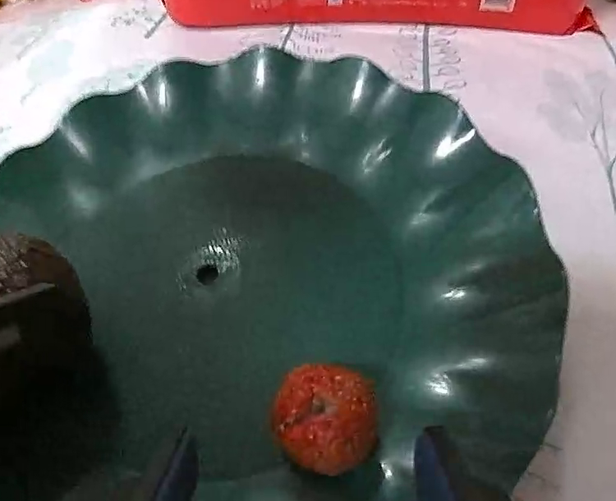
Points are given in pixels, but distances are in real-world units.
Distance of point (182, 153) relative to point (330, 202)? 0.074 meters.
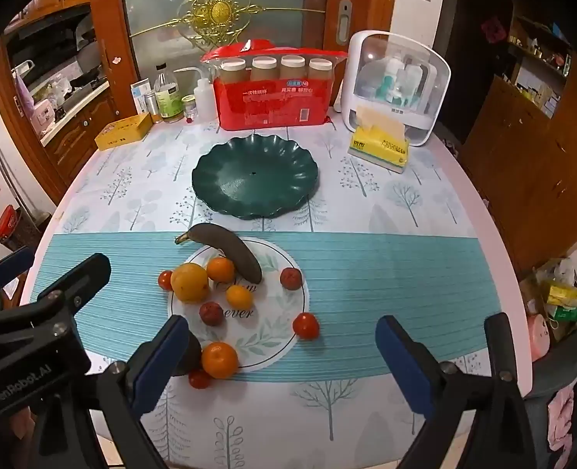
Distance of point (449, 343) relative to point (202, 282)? 0.383 meters.
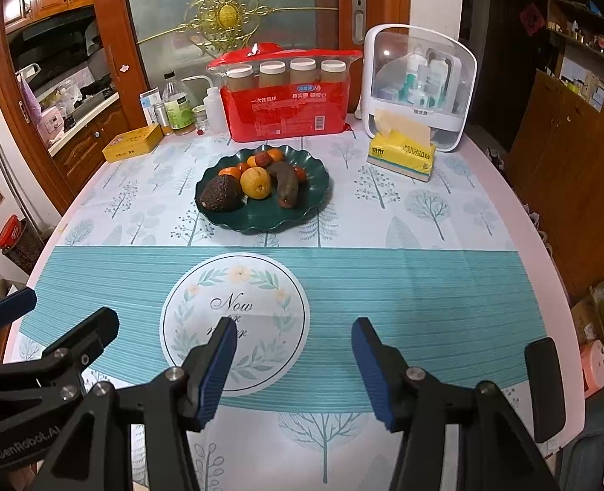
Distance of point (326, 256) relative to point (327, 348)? 0.136 meters.
